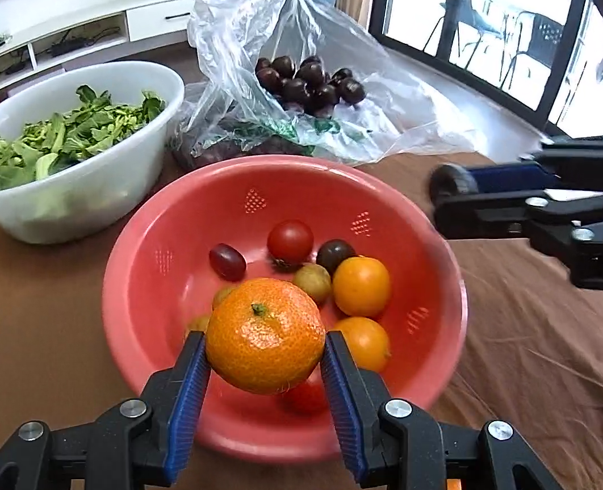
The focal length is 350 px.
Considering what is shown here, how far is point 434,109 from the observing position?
30.4cm

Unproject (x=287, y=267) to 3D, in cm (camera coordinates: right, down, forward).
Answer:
(-1.0, 1.6, 24.6)

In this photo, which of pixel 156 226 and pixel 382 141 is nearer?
pixel 156 226

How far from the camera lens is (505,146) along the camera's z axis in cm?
147.3

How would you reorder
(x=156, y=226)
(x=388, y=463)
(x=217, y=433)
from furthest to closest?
(x=156, y=226) > (x=217, y=433) > (x=388, y=463)

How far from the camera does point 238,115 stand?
10.86 inches

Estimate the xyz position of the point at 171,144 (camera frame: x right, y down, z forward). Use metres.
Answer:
(-0.116, -0.092, 0.294)

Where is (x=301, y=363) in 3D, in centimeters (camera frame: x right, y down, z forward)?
(0.1, 3.6, 10.3)

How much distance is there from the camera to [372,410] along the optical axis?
0.259 ft

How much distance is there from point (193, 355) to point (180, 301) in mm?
116

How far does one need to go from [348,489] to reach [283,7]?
41.7 cm

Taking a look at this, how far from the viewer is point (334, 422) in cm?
9.1

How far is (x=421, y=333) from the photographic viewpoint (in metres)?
0.182

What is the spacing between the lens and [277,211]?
0.828 ft

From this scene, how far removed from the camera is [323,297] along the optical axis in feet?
0.712

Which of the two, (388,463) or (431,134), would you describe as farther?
(431,134)

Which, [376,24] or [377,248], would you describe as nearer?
[377,248]

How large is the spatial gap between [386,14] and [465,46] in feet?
2.089

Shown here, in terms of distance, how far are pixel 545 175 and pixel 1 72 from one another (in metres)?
2.129

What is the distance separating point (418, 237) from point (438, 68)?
2.419 metres

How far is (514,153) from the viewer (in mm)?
1442

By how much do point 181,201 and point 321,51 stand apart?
0.939 ft

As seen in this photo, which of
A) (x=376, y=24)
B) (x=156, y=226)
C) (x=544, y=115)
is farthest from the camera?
(x=376, y=24)
